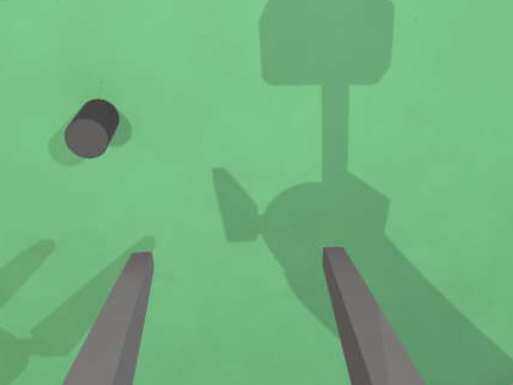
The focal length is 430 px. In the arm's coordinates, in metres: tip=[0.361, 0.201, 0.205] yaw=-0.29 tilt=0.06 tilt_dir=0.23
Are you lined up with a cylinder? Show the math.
Cylinder: at (92, 128)
Going straight down, the gripper lands at: (223, 123)
Gap right in the image ≈ -0.073 m
Gap up in the image ≈ 0.014 m
Image right, in the arm's axes = (cos(yaw), sin(yaw)) = (cos(-0.29), sin(-0.29)) = (0.958, -0.286)
Image up, in the arm's axes = (-sin(yaw), cos(yaw)) = (0.286, 0.958)
Move = gap right × image right + gap up × image up = -0.073 × (0.958, -0.286) + 0.014 × (0.286, 0.958) = (-0.066, 0.034) m
New position = tip + move = (0.361, 0.201) + (-0.066, 0.034) = (0.295, 0.235) m
Distance to move = √((-0.066)² + 0.034²) = 0.074 m
Lined up (within 0.02 m)? 0.074 ≥ 0.02, so no
